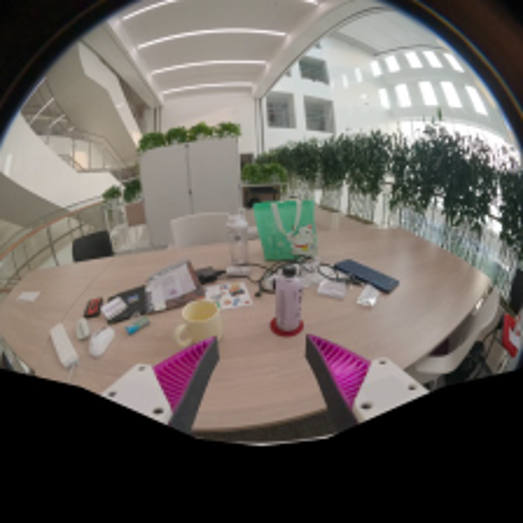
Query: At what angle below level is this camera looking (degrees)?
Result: 24
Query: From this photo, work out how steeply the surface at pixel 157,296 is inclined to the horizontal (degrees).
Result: 5
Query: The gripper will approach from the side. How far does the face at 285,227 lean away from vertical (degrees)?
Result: 0
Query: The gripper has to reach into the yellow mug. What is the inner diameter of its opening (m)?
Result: 0.085
